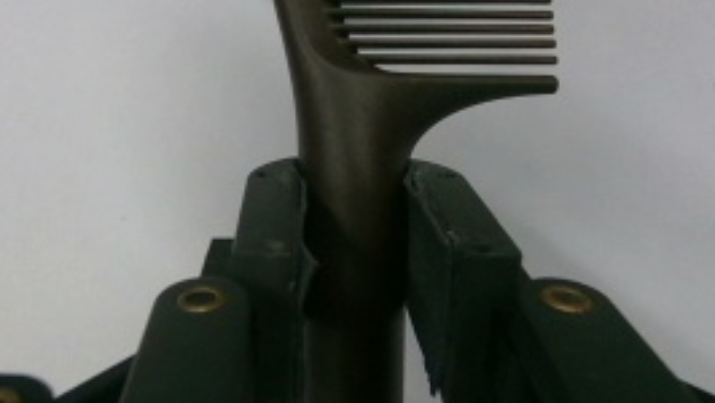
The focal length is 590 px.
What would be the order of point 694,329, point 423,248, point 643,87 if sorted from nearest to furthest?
point 423,248, point 694,329, point 643,87

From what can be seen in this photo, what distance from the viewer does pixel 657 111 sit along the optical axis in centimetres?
18.0

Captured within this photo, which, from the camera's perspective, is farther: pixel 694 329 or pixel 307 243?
pixel 694 329

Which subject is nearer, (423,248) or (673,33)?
(423,248)

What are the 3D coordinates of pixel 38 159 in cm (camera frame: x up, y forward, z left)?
(1.3, 18.1, 10.4)

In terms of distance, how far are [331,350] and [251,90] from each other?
117mm

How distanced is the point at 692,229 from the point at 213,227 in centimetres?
13.4

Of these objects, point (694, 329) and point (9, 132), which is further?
point (9, 132)

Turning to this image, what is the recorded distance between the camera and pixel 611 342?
6.5 centimetres

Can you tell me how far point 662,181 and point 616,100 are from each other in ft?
0.089

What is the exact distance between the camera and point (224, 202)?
0.175 meters

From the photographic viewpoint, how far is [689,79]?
184 mm

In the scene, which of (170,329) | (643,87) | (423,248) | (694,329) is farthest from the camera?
(643,87)

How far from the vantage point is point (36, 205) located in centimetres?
17.6

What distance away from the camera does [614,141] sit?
0.178 metres

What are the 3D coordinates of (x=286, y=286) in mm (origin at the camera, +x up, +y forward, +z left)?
(-10, 72, 9)

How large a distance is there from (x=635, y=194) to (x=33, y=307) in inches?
6.98

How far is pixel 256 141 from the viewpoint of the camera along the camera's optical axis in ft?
0.594

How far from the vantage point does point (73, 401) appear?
0.061m

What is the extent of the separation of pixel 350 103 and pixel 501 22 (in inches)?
1.13

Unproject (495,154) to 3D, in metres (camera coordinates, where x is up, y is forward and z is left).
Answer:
(0.014, 0.177, -0.040)

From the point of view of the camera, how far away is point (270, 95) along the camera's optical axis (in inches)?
7.32

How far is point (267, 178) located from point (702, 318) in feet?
0.419
